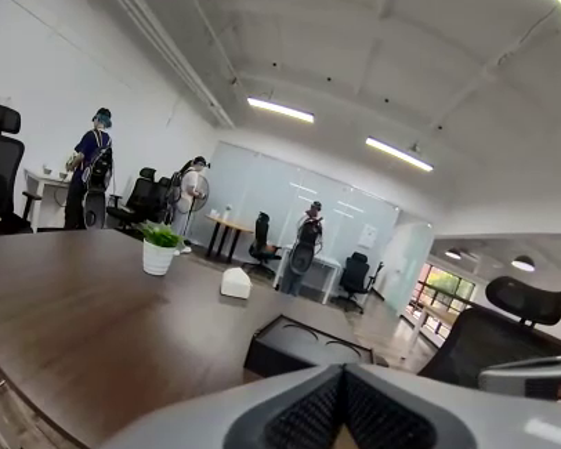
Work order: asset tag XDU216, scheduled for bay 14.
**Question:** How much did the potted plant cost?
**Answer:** Can't tell from the photo.

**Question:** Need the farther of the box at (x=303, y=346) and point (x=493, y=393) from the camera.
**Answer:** box at (x=303, y=346)

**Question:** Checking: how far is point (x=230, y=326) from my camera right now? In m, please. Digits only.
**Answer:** 0.48

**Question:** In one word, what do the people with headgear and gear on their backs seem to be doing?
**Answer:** Unclear

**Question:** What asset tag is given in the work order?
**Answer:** The asset tag is XDU216.

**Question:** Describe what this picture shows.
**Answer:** A tilted wide-angle view of an office shows a brown table with a small potted plant, a white house-shaped object and a black tray-like box, with office chairs around and three people wearing headgear in the background.

